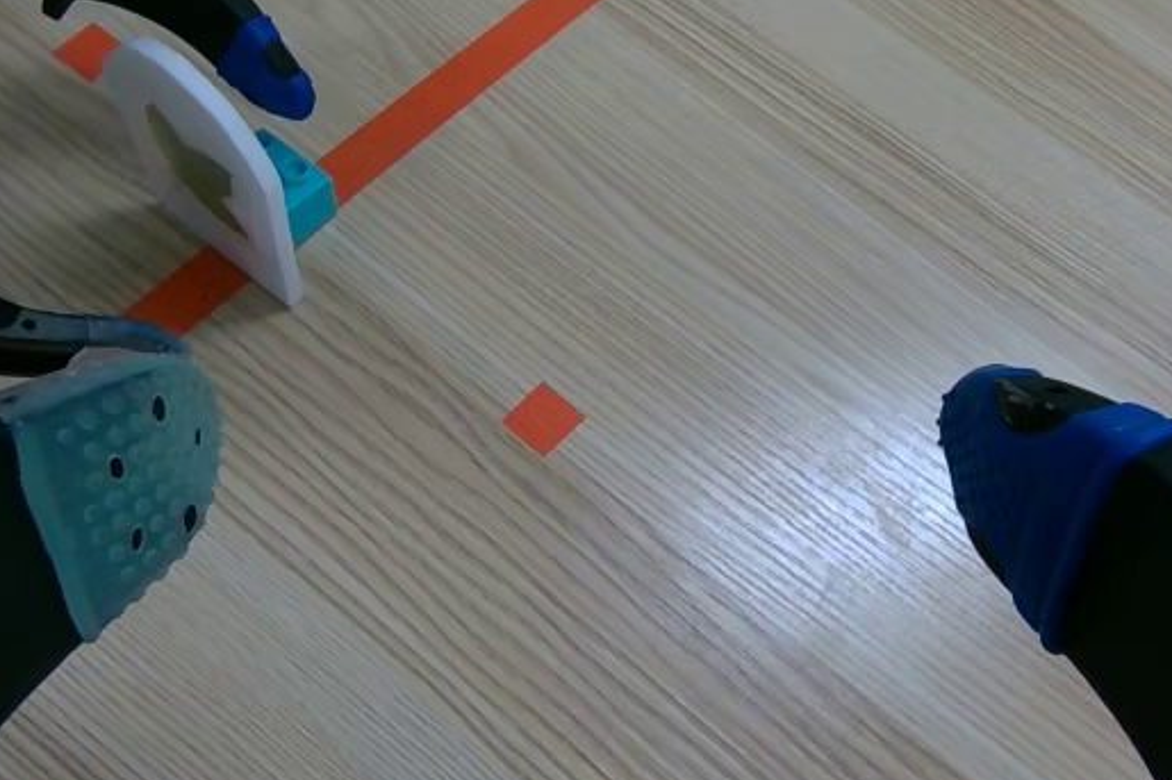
Give me the depth of the small orange square at column 545, row 417.
Options: 6.1cm | 30.5cm | 17.8cm | 10.4cm
Answer:
30.5cm
What does the small orange square at column 545, row 417 measure across?
Options: 2.0cm | 4.4cm | 0.9cm
Answer:
2.0cm
